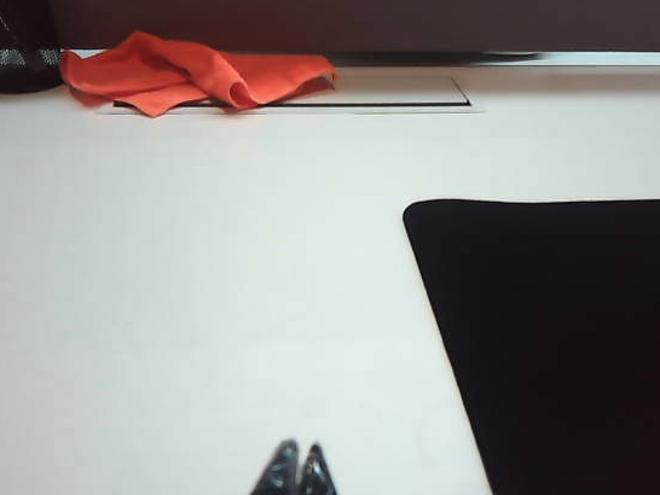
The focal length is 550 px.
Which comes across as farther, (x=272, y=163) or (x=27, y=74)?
(x=27, y=74)

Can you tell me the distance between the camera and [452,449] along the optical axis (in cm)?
24.6

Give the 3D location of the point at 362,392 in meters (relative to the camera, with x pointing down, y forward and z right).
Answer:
(0.072, 0.273, 0.016)

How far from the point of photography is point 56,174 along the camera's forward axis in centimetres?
45.4

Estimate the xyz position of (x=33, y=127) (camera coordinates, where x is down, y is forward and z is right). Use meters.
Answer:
(-0.112, 0.527, -0.276)

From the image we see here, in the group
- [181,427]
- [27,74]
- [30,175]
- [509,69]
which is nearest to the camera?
[181,427]

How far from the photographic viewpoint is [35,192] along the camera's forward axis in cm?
42.9

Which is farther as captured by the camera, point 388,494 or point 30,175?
point 30,175

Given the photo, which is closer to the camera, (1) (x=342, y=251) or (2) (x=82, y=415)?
(2) (x=82, y=415)

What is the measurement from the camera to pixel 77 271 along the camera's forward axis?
13.80 inches

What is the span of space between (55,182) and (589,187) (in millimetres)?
428

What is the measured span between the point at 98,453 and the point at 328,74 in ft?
1.590

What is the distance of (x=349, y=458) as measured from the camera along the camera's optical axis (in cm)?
24.3

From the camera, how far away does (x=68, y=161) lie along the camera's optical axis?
1.549ft

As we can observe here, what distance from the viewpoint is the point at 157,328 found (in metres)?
0.309

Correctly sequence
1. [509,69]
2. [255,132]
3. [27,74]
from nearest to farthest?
[255,132] < [27,74] < [509,69]

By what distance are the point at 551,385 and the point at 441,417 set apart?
0.197 ft

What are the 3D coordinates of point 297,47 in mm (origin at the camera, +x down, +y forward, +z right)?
(-244, 673, -39)

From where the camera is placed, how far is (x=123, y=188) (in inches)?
17.11

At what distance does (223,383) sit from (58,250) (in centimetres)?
16.7

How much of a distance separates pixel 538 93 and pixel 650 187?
8.84 inches

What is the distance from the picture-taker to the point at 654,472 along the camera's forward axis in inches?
9.15

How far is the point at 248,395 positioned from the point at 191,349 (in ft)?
0.151
